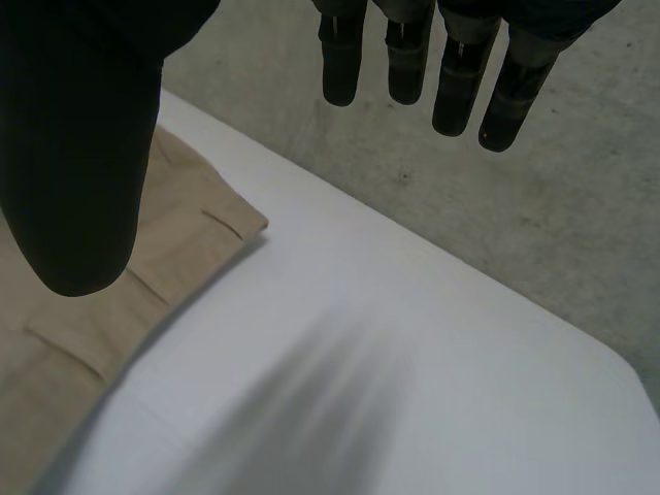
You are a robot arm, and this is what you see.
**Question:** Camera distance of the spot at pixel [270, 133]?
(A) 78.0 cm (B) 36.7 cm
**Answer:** (A) 78.0 cm

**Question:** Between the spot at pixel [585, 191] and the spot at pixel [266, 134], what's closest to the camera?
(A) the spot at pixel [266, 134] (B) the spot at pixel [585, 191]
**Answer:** (B) the spot at pixel [585, 191]

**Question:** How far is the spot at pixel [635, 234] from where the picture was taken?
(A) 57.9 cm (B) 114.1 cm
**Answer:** (A) 57.9 cm

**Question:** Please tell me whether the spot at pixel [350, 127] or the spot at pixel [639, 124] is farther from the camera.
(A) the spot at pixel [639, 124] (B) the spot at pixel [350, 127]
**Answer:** (B) the spot at pixel [350, 127]

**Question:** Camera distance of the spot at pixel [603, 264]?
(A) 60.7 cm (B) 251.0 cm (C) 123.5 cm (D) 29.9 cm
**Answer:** (A) 60.7 cm

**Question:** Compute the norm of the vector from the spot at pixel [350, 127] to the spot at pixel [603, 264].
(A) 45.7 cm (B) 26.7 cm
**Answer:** (A) 45.7 cm

